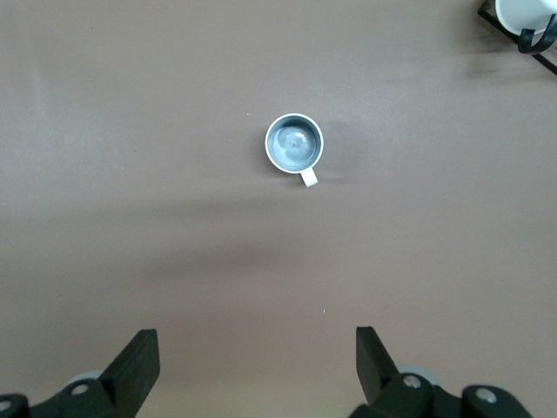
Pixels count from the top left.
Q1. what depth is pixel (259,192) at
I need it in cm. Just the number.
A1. 58.0

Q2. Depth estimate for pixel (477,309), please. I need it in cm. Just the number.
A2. 59.7

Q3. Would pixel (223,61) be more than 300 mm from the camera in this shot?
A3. Yes.

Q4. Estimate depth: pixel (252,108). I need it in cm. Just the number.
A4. 55.6

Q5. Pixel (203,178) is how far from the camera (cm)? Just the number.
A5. 58.1

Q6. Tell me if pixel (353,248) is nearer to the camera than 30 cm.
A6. No.

